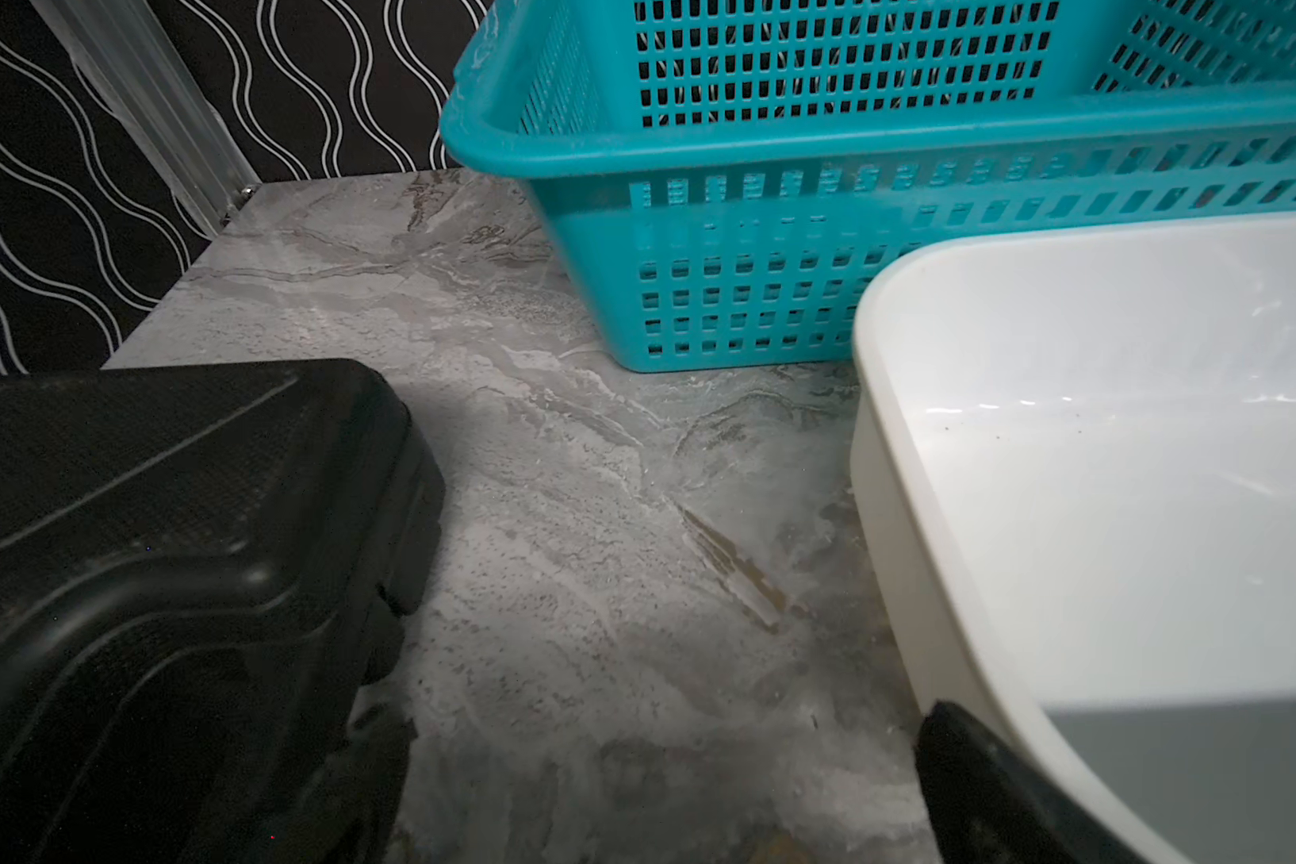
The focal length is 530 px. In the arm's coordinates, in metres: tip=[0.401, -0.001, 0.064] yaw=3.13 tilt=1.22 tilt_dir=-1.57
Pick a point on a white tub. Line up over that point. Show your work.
White tub: at (1148, 451)
Spot straight below the gripper: (679, 804)
Gap right in the picture ≈ 0.167 m
Gap up in the picture ≈ 0.096 m
Picture right, in the arm's axes = (cos(yaw), sin(yaw)) = (cos(3.13), sin(3.13)) = (-1.000, 0.012)
Picture up, in the arm's axes = (-sin(yaw), cos(yaw)) = (-0.012, -1.000)
Move = gap right × picture right + gap up × picture up = 0.167 × (-1.000, 0.012) + 0.096 × (-0.012, -1.000) = (-0.168, -0.094) m
Goal = tip + move = (0.401, -0.001) + (-0.168, -0.094) = (0.233, -0.095) m
Distance to move = √((-0.168)² + (-0.094)²) = 0.193 m
Lined up already (within 0.02 m)? 0.193 ≥ 0.02, so no
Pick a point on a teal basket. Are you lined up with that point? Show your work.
Teal basket: at (857, 170)
Spot straight below the gripper: (679, 804)
Gap right in the picture ≈ 0.054 m
Gap up in the picture ≈ 0.122 m
Picture right, in the arm's axes = (cos(yaw), sin(yaw)) = (cos(3.13), sin(3.13)) = (-1.000, 0.012)
Picture up, in the arm's axes = (-sin(yaw), cos(yaw)) = (-0.012, -1.000)
Move = gap right × picture right + gap up × picture up = 0.054 × (-1.000, 0.012) + 0.122 × (-0.012, -1.000) = (-0.055, -0.121) m
Goal = tip + move = (0.401, -0.001) + (-0.055, -0.121) = (0.346, -0.122) m
Distance to move = √((-0.055)² + (-0.121)²) = 0.133 m
Lined up (within 0.02 m)? 0.133 ≥ 0.02, so no
